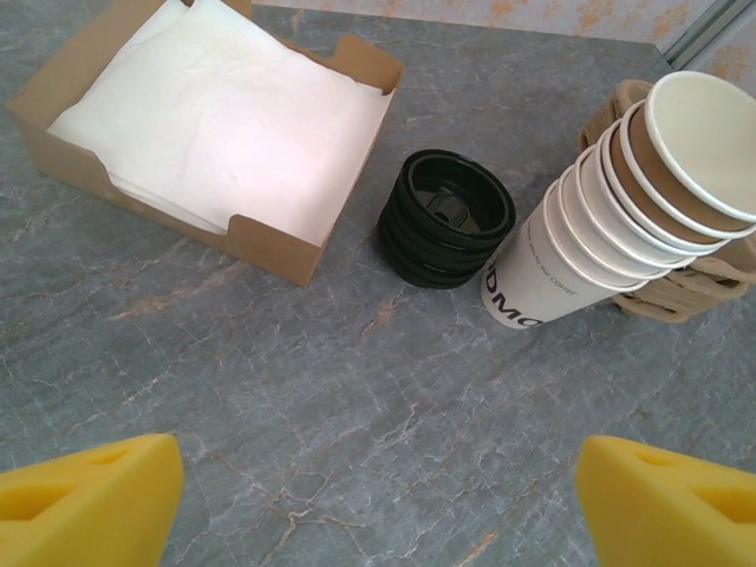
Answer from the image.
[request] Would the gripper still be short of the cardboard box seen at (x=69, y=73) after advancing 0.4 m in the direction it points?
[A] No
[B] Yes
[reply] A
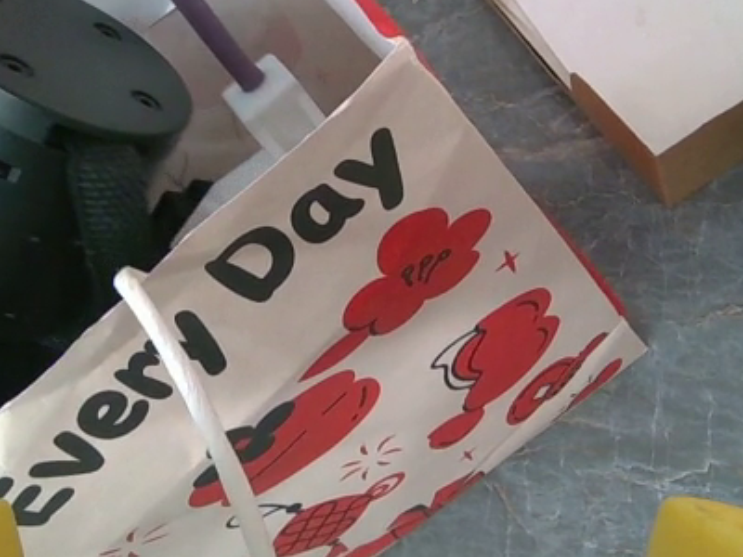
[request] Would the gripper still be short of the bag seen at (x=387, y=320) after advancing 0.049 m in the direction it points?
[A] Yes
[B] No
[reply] A
